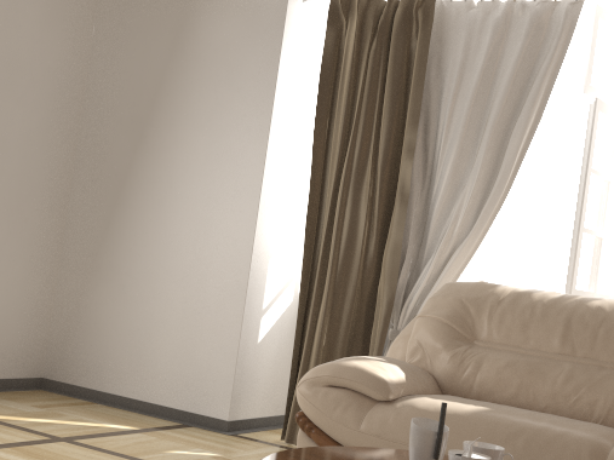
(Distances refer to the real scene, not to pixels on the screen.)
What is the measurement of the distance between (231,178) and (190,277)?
545mm

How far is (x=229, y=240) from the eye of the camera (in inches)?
210

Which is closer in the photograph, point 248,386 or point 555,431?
point 555,431

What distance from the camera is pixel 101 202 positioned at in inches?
225

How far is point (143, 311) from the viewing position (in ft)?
18.1

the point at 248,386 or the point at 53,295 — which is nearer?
the point at 248,386

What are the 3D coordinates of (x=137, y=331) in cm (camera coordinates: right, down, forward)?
(-88, 52, 552)

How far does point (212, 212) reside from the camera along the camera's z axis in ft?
17.7

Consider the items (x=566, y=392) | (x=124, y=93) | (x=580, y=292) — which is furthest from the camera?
(x=124, y=93)

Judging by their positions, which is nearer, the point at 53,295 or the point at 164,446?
the point at 164,446

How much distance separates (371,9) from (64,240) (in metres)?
2.07

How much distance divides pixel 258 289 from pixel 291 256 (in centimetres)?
35

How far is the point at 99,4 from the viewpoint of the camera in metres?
5.84

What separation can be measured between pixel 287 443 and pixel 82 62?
7.65 feet

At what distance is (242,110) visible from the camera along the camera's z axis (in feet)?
17.6

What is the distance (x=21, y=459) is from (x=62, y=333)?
1.86 m

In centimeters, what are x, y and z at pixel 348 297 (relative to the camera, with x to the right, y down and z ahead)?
(19, 32, 513)

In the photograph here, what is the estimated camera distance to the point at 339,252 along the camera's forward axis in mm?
5149

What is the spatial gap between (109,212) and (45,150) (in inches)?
18.5

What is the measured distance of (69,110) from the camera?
5745 mm

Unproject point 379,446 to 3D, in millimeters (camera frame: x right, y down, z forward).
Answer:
(237, 711, 3553)

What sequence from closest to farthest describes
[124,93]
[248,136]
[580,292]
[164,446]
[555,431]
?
[555,431], [164,446], [580,292], [248,136], [124,93]

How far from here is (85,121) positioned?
19.1ft
